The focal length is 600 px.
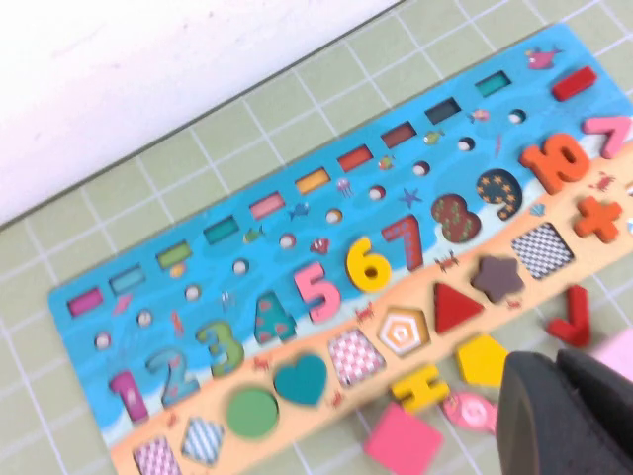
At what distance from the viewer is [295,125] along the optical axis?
46.6cm

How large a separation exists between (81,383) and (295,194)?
197mm

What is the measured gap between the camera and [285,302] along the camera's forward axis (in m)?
0.416

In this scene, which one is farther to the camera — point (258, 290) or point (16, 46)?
point (258, 290)

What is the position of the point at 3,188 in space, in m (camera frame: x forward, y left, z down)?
(0.428, 0.222, -0.039)

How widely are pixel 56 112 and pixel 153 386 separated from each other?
192 millimetres

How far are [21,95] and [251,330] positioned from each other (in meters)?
0.205

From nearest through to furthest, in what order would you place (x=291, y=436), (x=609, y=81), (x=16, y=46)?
(x=16, y=46), (x=291, y=436), (x=609, y=81)

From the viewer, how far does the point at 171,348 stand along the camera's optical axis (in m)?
0.415

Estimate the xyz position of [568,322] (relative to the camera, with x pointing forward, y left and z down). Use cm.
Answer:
(41.3, -17.0, 5.4)

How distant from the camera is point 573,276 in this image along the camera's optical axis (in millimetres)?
417

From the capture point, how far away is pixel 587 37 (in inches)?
18.82

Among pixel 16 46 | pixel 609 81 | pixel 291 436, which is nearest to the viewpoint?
pixel 16 46

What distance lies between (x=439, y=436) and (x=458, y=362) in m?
0.053

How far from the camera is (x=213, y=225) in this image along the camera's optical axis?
1.434 feet

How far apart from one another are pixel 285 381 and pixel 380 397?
6.4 centimetres

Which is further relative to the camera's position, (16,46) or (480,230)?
(480,230)

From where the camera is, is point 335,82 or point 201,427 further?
point 335,82

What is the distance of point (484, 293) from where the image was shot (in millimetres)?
416

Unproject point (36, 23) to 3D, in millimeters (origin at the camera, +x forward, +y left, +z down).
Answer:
(328, 153, -119)

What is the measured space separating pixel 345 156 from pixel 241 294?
0.127 m

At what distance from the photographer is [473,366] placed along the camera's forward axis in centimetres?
39.9

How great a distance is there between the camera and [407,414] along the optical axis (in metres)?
0.377
